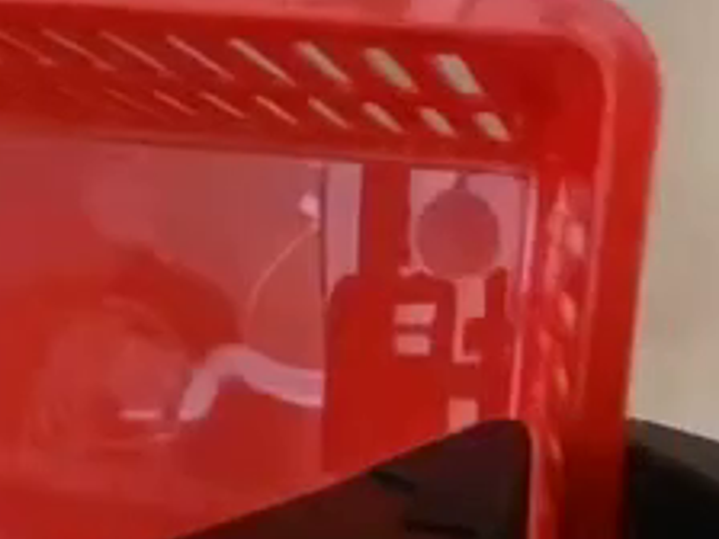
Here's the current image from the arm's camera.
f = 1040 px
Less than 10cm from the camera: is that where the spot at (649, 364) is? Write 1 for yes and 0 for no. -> 0
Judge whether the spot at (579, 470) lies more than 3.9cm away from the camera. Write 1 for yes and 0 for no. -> 1
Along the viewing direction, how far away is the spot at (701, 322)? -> 27.0cm.
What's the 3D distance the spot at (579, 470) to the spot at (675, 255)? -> 19.2cm.
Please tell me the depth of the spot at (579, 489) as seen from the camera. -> 9.2cm.
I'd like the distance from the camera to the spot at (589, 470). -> 9.1cm.
